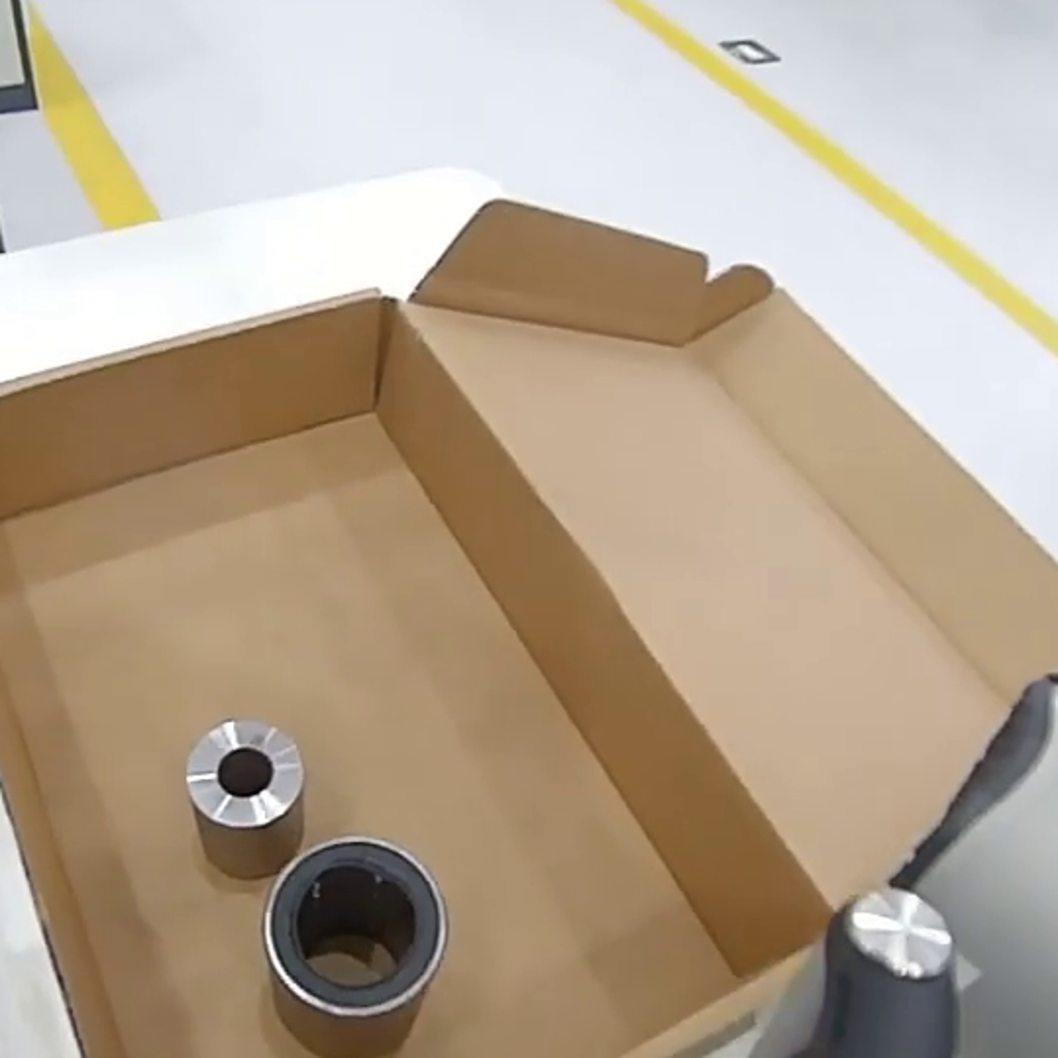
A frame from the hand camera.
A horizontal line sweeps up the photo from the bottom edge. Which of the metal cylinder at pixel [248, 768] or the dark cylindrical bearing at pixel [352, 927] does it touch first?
the dark cylindrical bearing

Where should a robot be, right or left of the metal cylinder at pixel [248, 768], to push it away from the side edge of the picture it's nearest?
left

